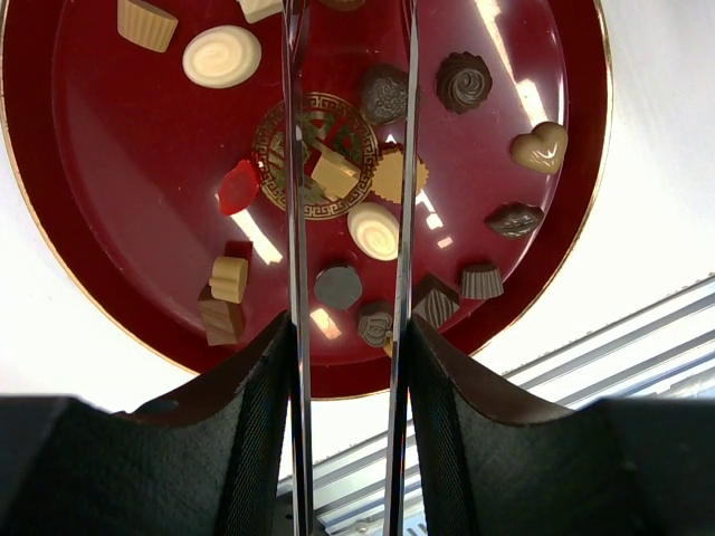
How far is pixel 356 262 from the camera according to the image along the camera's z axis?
0.267 meters

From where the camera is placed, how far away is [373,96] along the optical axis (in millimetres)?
216

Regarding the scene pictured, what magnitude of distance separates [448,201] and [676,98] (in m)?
0.135

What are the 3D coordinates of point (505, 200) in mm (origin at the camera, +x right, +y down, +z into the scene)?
(86, -41, 255)

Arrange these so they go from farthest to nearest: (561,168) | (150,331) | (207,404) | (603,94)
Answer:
(150,331), (561,168), (603,94), (207,404)

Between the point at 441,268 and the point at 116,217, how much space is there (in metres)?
0.196

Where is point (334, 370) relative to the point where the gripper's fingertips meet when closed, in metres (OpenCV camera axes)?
(-0.013, 0.050, 0.149)

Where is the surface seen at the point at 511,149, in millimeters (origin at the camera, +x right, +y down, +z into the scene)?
(85, -67, 242)

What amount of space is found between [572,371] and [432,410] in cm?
27.0

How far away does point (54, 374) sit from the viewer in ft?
0.995

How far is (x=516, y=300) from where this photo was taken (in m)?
0.265

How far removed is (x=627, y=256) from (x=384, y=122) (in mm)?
179

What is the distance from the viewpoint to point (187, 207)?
0.253 metres

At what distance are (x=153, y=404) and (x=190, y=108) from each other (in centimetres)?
19.8

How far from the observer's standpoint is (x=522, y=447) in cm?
4.8

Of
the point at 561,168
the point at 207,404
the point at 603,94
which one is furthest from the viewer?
the point at 561,168

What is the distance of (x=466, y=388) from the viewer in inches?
3.33

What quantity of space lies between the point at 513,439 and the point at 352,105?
213 millimetres

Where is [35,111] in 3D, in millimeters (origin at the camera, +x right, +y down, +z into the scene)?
(-163, -80, 218)

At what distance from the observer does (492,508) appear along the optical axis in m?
0.060

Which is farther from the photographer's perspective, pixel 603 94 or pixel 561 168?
pixel 561 168

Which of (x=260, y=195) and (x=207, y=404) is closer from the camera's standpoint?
(x=207, y=404)

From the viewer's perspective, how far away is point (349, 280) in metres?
0.258

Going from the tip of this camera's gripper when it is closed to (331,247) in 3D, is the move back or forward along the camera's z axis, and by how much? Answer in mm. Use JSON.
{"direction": "forward", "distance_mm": 114}

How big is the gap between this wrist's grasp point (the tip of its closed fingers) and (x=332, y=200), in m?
0.116

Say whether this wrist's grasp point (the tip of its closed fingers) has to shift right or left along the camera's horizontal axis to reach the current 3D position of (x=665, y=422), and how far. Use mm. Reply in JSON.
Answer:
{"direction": "right", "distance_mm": 27}
